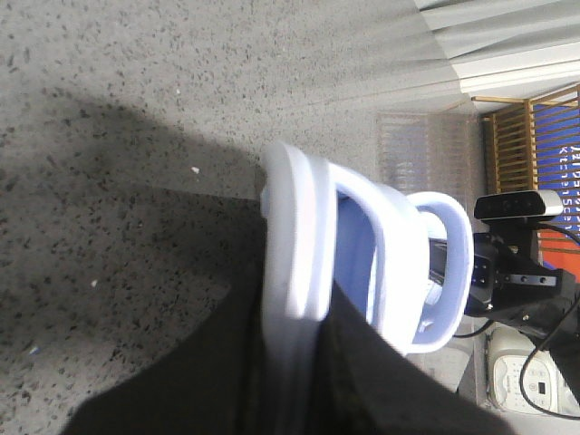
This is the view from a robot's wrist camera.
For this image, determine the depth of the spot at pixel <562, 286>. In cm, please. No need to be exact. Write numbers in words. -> Thirty-four centimetres
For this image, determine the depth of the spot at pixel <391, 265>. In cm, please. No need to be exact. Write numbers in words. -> Sixteen centimetres
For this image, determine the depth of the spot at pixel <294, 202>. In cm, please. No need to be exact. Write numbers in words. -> Eleven centimetres
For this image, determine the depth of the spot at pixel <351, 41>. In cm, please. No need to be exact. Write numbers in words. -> Forty-one centimetres
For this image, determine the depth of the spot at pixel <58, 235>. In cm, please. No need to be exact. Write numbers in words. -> Fifteen centimetres
